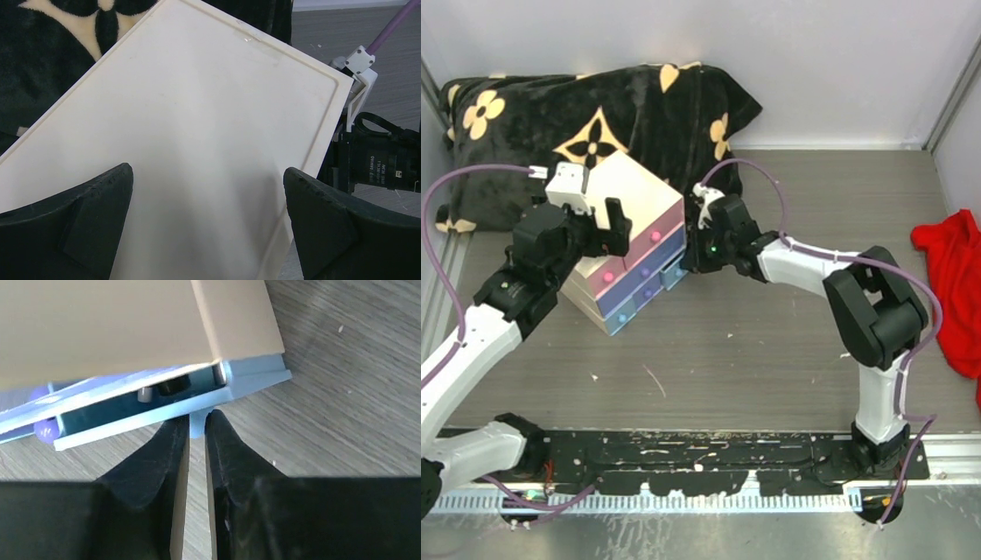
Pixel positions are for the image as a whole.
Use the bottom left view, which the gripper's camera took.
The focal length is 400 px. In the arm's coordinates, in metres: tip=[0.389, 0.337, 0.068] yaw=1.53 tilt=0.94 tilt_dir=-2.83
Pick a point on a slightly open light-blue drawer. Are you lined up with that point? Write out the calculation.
Slightly open light-blue drawer: at (149, 410)
Going straight down, the gripper lands at: (243, 404)
Offset right in the picture ≈ -0.007 m
Offset up in the picture ≈ 0.004 m
Picture right, in the arm's axes = (cos(yaw), sin(yaw)) = (cos(1.53), sin(1.53)) = (0.041, 0.999)
Picture up, in the arm's axes = (-sin(yaw), cos(yaw)) = (-0.999, 0.041)
Move = offset right × picture right + offset up × picture up = -0.007 × (0.041, 0.999) + 0.004 × (-0.999, 0.041) = (-0.004, -0.007) m
Target = tip + move = (0.389, 0.337) + (-0.004, -0.007) = (0.385, 0.330) m
Distance to move = √((-0.004)² + (-0.007)²) = 0.008 m
Lined up (within 0.02 m)? 0.008 < 0.02, so yes
